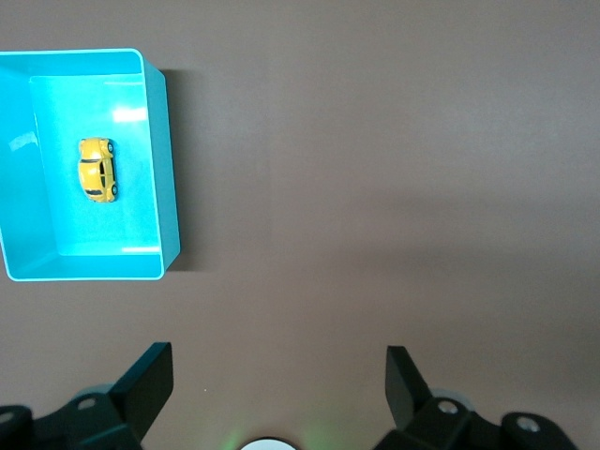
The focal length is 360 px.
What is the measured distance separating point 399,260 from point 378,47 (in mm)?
347

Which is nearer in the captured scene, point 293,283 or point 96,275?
point 96,275

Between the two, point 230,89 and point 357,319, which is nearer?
point 230,89

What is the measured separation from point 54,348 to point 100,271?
24.9 cm

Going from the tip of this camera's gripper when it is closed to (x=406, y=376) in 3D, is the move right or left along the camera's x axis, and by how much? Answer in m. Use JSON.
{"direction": "right", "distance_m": 0.046}

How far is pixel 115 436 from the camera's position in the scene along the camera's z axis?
0.085 m

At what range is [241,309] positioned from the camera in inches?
25.88

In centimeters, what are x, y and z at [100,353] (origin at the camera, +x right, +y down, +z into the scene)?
(-38.2, 23.6, 68.1)

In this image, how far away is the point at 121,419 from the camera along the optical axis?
10.1 cm

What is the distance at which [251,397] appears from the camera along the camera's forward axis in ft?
2.287

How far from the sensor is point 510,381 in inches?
26.81

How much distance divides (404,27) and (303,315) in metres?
0.500

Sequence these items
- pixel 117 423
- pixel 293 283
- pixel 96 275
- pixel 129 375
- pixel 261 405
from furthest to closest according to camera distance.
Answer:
pixel 261 405 → pixel 293 283 → pixel 96 275 → pixel 129 375 → pixel 117 423

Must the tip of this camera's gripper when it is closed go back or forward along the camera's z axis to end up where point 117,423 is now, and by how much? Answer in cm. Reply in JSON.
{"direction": "back", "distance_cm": 7.1}

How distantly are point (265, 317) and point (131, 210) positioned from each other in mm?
300

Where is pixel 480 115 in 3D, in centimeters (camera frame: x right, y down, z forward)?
(28.4, -18.1, 57.7)

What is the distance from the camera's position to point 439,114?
0.578 m

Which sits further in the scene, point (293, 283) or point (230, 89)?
point (293, 283)

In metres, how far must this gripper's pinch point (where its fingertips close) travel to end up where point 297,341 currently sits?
0.526

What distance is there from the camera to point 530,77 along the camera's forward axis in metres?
0.563

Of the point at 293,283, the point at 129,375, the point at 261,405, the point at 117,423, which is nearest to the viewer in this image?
the point at 117,423

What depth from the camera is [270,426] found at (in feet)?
2.334

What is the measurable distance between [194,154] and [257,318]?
0.307 m

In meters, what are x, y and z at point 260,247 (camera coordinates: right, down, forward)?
(-0.074, 0.031, 0.630)

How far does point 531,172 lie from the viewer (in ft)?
1.953

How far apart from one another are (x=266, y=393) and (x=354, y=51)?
624 mm

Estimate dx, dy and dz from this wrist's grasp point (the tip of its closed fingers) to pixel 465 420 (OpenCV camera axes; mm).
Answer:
(55, -9, -64)
